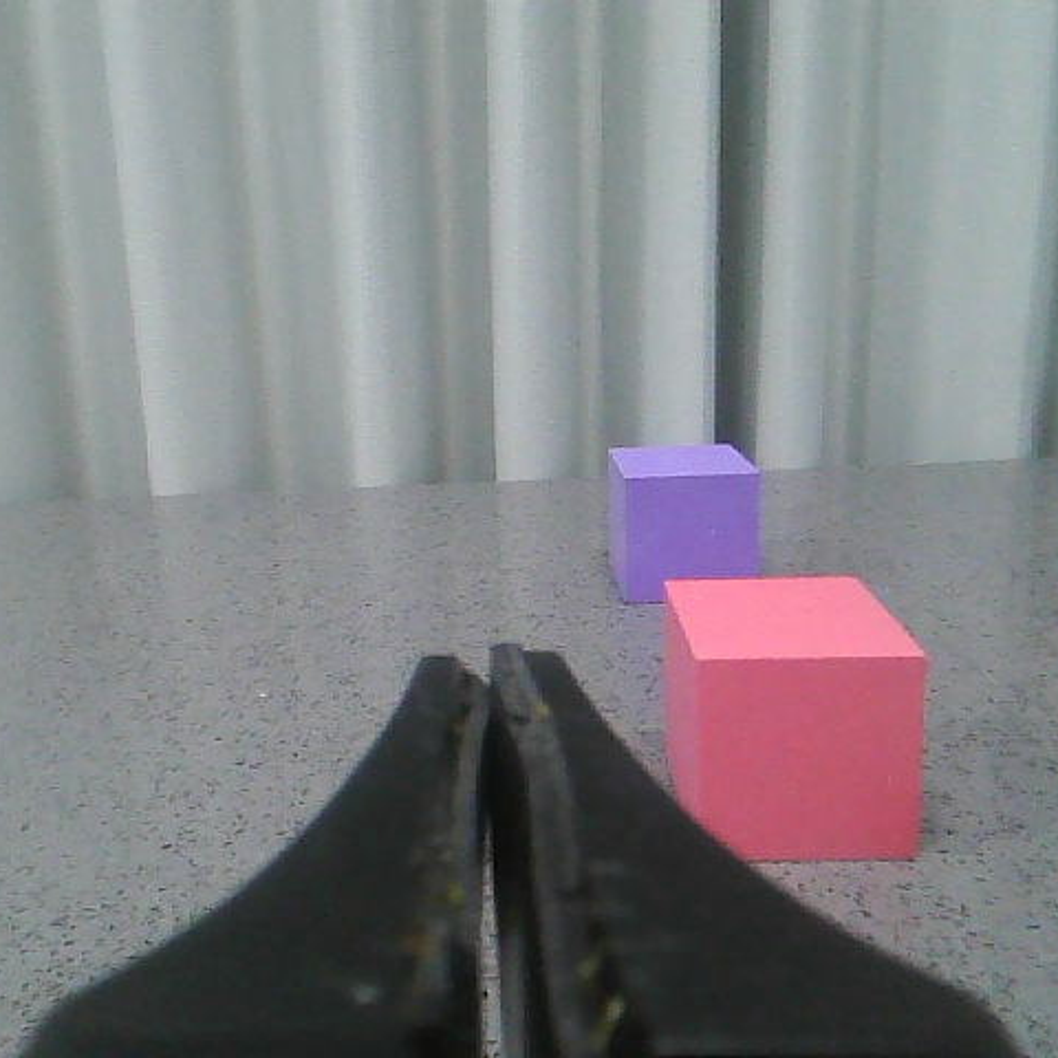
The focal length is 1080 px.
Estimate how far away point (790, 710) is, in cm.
28.9
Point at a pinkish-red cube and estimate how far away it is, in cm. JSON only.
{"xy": [794, 677], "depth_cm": 28.6}
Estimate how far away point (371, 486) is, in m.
0.733
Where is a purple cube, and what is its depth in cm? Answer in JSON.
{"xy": [686, 501], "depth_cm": 48.2}
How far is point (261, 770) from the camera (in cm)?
36.2
